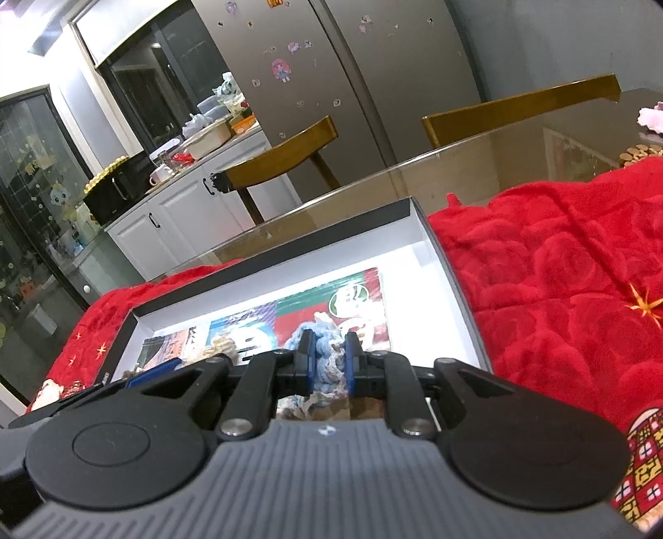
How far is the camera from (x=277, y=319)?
237 millimetres

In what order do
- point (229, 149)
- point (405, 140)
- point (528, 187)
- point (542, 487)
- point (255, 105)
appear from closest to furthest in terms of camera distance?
point (542, 487), point (528, 187), point (255, 105), point (405, 140), point (229, 149)

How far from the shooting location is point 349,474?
44mm

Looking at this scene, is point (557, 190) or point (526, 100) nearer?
point (557, 190)

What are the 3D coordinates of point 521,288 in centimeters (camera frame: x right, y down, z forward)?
(12.0, 1.6, 16.6)

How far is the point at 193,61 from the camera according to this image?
1.604 metres

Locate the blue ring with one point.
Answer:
[327, 331]

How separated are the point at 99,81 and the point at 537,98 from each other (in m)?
2.583

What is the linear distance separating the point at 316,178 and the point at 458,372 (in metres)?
1.270

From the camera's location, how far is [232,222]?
5.878ft

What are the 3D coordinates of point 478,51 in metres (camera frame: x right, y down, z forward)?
(0.649, -0.914, 0.987)

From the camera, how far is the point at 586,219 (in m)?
0.161

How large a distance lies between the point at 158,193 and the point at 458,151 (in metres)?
1.777

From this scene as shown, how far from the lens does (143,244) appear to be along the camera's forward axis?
1.839 m

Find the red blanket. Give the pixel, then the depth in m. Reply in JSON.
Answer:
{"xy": [559, 268], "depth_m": 0.158}

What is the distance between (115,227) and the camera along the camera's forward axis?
68.84 inches

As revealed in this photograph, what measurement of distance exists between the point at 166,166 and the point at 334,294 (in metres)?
1.900

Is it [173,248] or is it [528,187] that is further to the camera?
[173,248]

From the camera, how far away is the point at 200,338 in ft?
0.864
